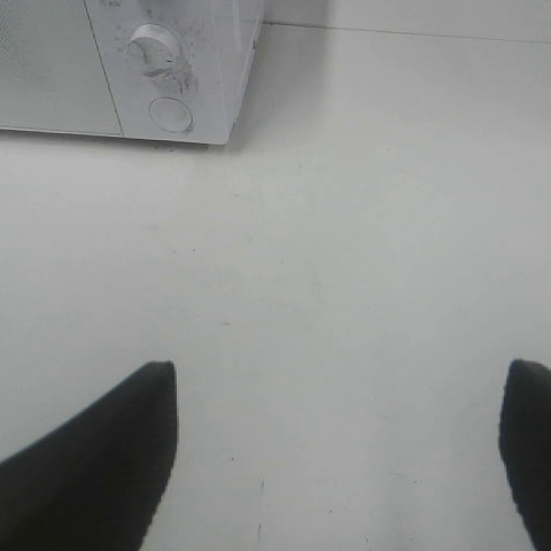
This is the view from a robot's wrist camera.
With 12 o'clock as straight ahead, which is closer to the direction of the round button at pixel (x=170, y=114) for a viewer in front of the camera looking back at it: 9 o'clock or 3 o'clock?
3 o'clock.
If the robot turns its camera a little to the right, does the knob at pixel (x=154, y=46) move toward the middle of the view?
No.
